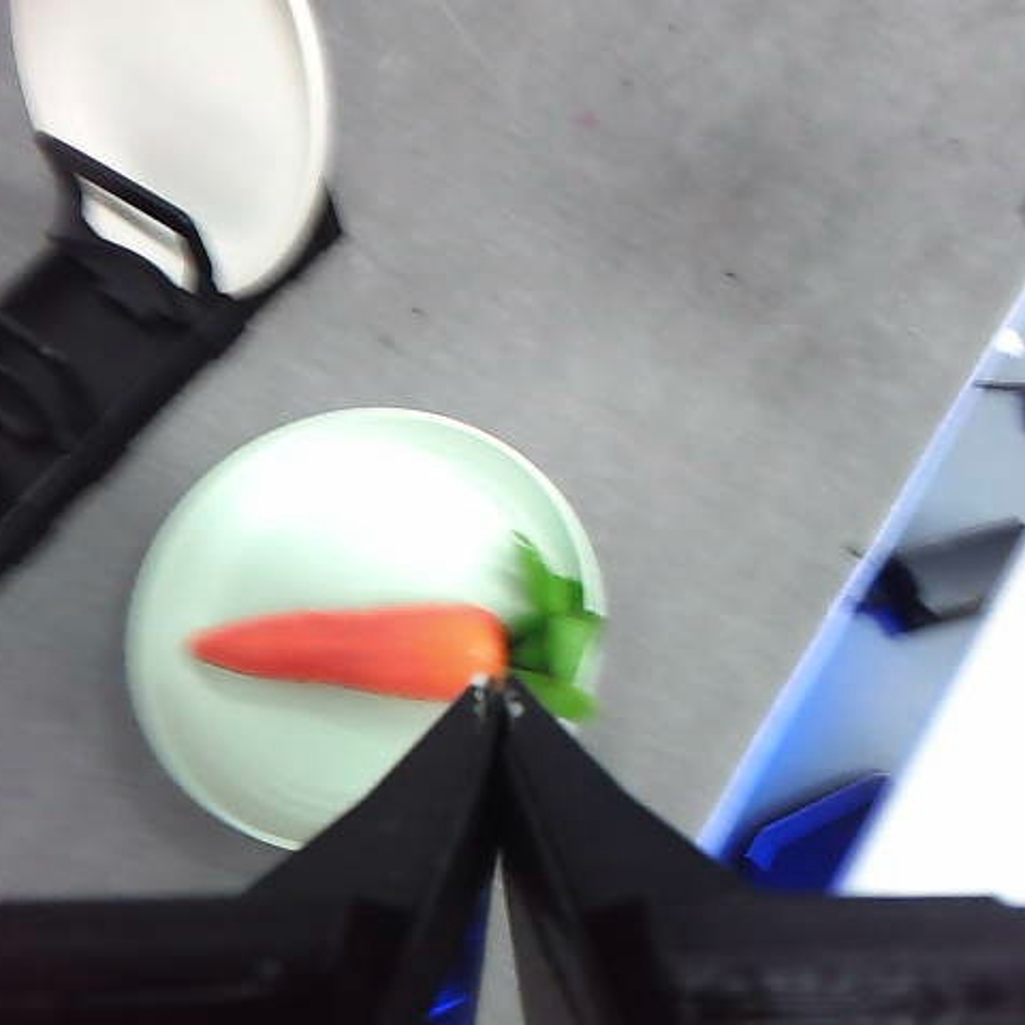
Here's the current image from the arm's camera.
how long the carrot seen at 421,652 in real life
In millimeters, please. 138 millimeters
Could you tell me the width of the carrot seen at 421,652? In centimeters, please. 3 centimeters
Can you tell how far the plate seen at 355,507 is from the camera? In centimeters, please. 46 centimeters
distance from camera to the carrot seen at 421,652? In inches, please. 16 inches
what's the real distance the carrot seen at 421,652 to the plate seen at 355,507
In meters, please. 0.09 meters
